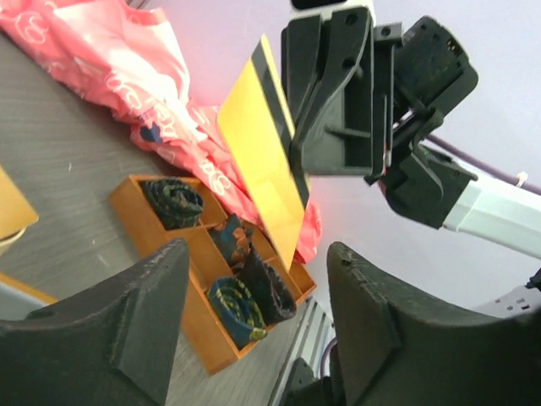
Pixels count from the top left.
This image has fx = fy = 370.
(1) Between the spot at <320, 118> and the spot at <538, 177>, how far is it in centimeters? Round it.
Solution: approx 63 centimetres
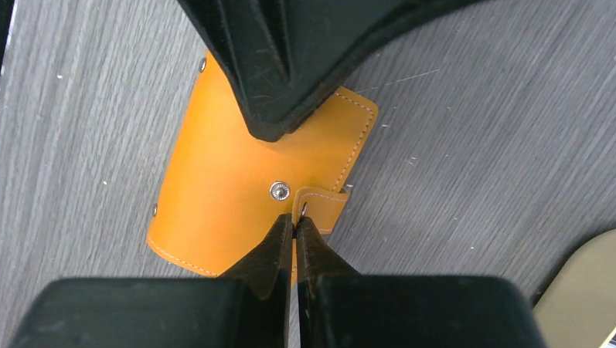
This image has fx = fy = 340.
(2) Between the spot at <508, 84> and the spot at <347, 270>, how far is it in centimeters? Round it.
Solution: approx 13 centimetres
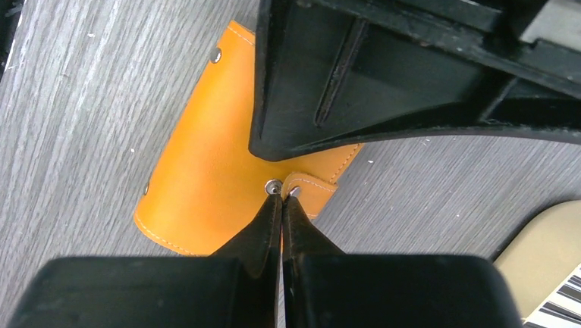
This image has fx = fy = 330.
(3) Between the spot at <318, 217> and the spot at <425, 244>, how far is it in centimeters? Round it.
Solution: approx 8 centimetres
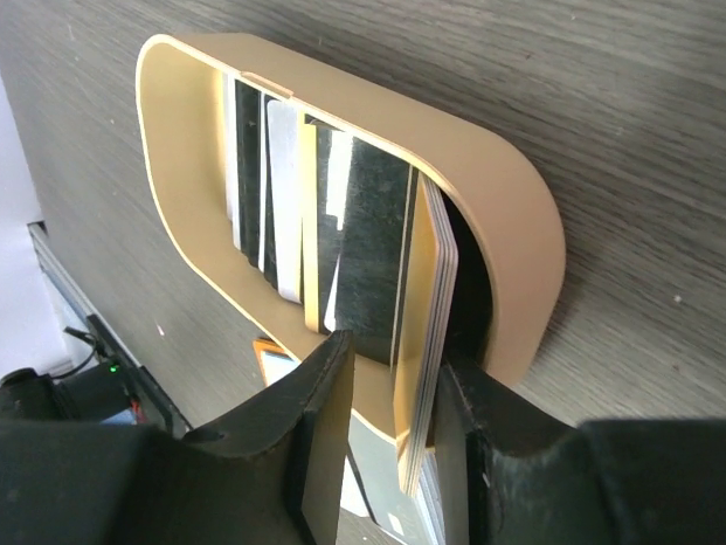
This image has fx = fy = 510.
(4) Between the spot at <275, 318> and the spot at <414, 412>, how far is it in centimeters? Round it.
Solution: approx 10 centimetres
